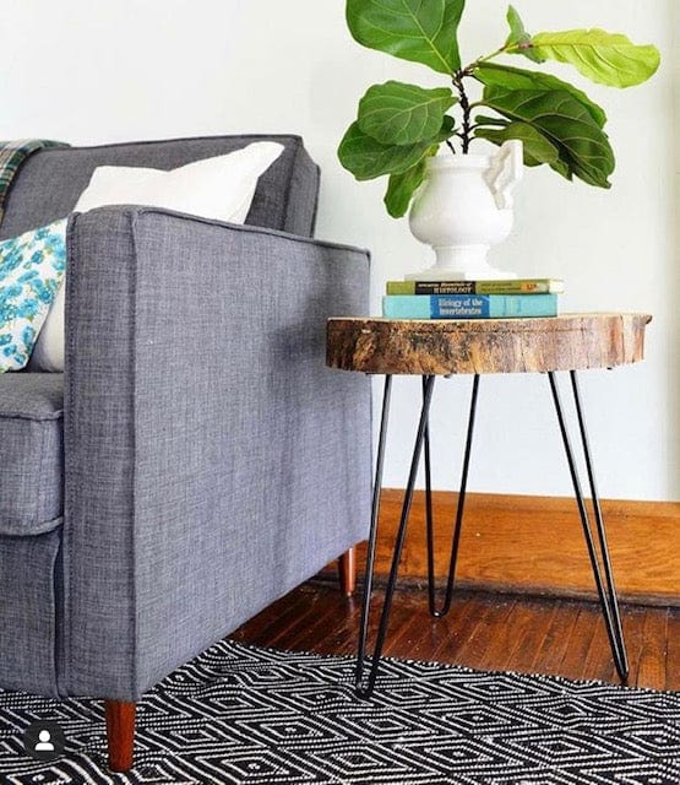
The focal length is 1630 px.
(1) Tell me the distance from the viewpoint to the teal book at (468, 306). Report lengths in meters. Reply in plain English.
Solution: The estimated depth of the teal book at (468, 306) from the camera is 2.11m.
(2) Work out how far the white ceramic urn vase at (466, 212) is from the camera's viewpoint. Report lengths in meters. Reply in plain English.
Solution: The distance from the camera to the white ceramic urn vase at (466, 212) is 2.20m.
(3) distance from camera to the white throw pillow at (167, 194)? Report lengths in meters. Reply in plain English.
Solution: The distance from the camera to the white throw pillow at (167, 194) is 2.30m.
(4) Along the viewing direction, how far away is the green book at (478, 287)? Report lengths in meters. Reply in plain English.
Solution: The camera sees the green book at (478, 287) at a depth of 2.11m.
